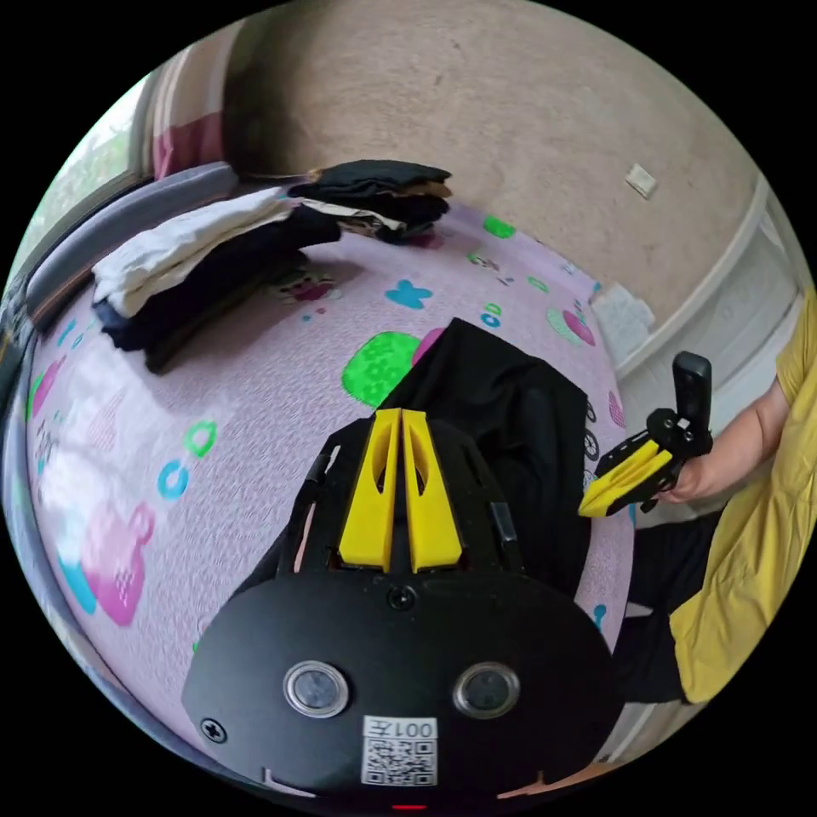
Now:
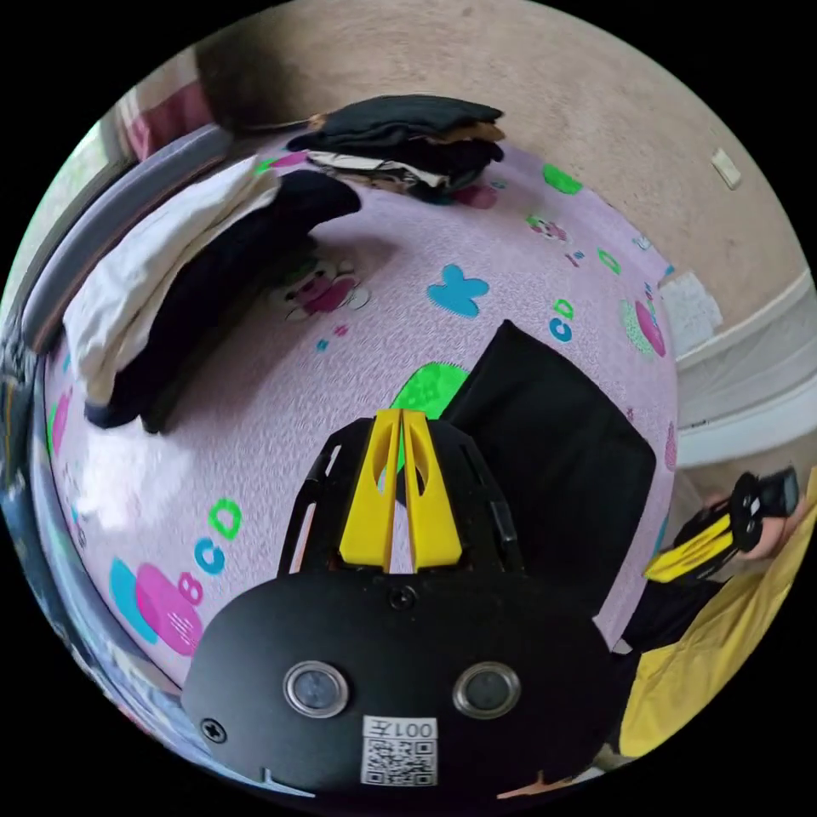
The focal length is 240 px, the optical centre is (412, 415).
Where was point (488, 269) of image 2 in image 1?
[432, 284]
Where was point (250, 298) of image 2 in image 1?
[253, 286]
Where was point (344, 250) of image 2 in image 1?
[325, 267]
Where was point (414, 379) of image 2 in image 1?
[374, 340]
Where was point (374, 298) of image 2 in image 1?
[346, 295]
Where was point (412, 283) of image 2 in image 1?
[374, 288]
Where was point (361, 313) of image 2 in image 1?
[336, 302]
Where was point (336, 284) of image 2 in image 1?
[319, 286]
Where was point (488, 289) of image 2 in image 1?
[432, 295]
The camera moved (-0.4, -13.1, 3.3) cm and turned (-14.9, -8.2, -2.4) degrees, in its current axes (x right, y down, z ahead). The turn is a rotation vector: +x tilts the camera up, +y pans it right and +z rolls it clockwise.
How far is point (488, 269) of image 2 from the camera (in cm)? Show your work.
In image 1: (432, 284)
Lens distortion: too large to triangulate
Estimated depth ≈ 28.3 cm
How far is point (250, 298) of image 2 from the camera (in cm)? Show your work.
In image 1: (253, 286)
Lens distortion: too large to triangulate
Estimated depth ≈ 20.8 cm
